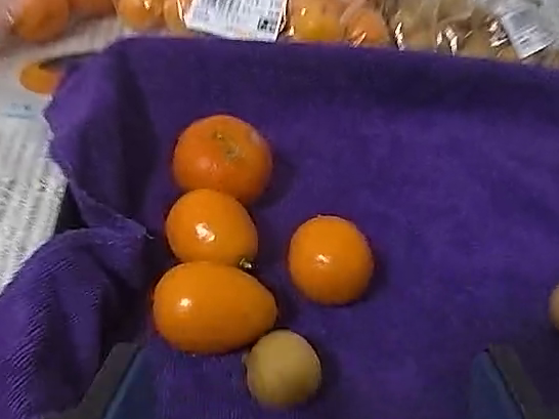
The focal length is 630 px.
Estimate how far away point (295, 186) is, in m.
0.28
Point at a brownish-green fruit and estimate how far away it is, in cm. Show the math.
Pixel: (284, 368)
Edge pixels: (245, 381), (318, 357)
Size in the image = sqrt((318 - 245)^2 + (381 - 357)^2) = 77 px
Real size ≈ 2.5 cm
Distance from the camera = focal length * real size / size in the image = 630 * 2.5 / 77 = 20.5 cm
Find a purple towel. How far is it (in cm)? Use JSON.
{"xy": [427, 140], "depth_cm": 32.0}
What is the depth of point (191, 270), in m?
0.21
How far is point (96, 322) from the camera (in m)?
0.20
